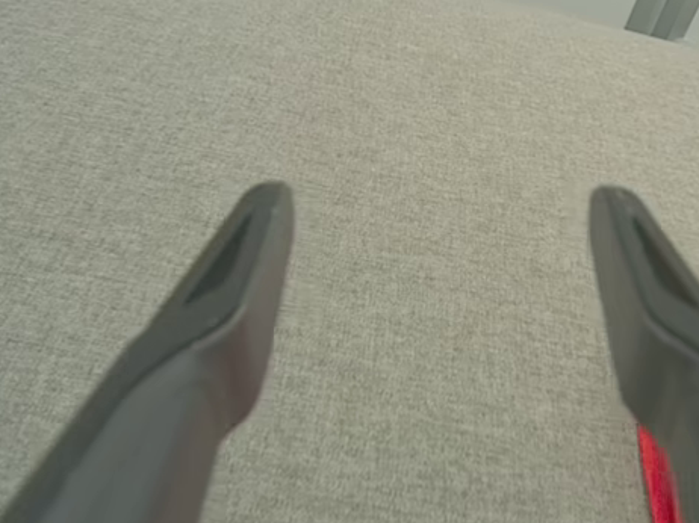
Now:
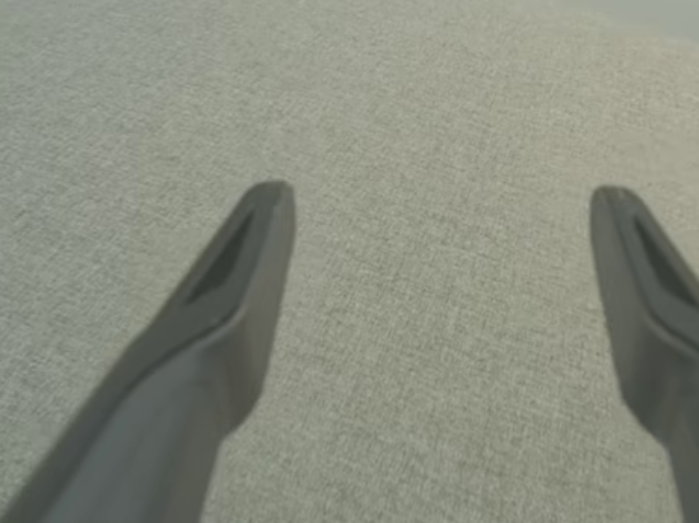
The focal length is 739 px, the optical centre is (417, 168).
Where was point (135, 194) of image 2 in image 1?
out of view
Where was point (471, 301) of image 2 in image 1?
[77, 352]
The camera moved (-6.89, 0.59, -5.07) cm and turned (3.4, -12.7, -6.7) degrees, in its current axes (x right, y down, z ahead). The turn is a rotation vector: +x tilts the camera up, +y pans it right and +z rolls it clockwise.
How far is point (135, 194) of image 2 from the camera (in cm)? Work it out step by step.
In image 1: out of view, so can't triangulate
Estimated depth ≈ 27.0 cm
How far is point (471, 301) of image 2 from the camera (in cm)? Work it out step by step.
In image 1: (77, 352)
Lens distortion: small
Without the rotation = (77, 352) rotated by (-3.4, 12.7, 6.7) degrees = (236, 354)
Shift in x = 236 - 471 = -235 px
Pixels from centre = 236 - 417 = -181 px
Depth = (focal length * move right - pixels from centre * move ahead) / shift = (739 * (-6.89) - (-181) * (-5.07)) / (-235) = (-5091.71 - 917.67) / (-235) = -6009.38 / (-235) = 25.6 cm
